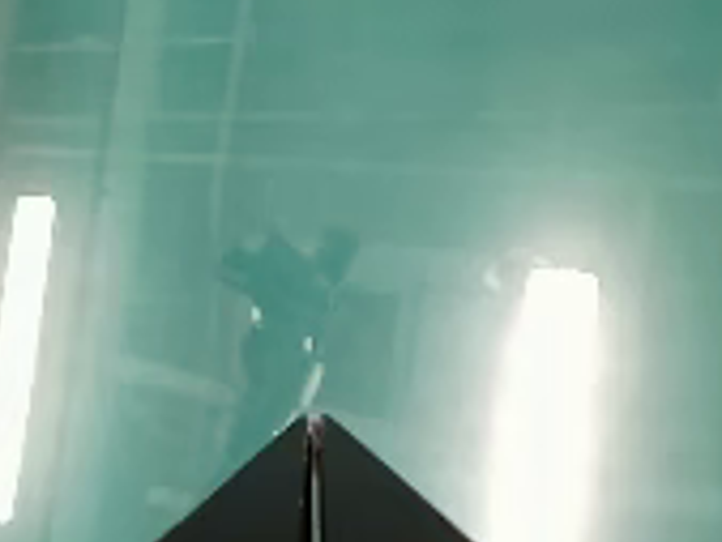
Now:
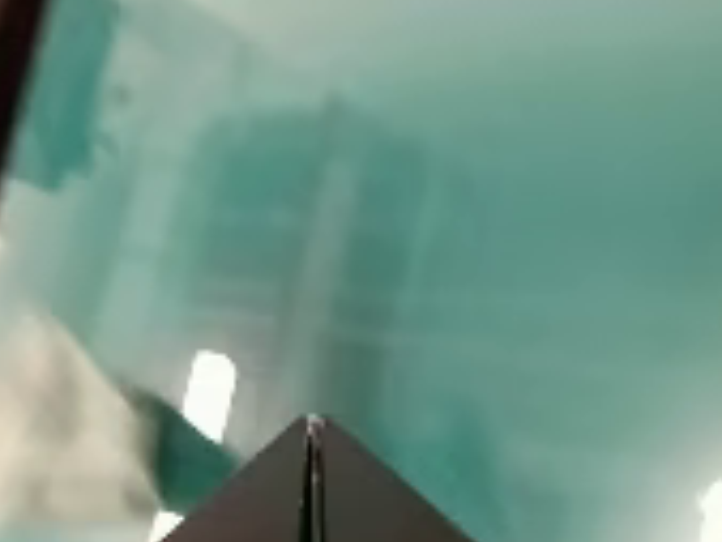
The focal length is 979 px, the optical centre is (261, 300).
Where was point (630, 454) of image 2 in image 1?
[451, 248]
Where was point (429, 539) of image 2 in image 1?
on the gripper
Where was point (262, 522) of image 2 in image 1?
on the gripper
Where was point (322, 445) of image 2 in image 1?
on the gripper
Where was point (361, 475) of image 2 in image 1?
on the gripper
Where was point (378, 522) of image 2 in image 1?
on the gripper
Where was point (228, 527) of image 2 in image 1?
on the gripper
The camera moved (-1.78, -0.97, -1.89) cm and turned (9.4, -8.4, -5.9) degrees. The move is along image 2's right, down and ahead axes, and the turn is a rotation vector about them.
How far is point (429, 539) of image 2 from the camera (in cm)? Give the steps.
In image 1: it moves with the camera, so can't triangulate
Estimated depth ≈ 12.1 cm
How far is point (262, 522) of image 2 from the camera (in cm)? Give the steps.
In image 1: it moves with the camera, so can't triangulate
Estimated depth ≈ 12.4 cm
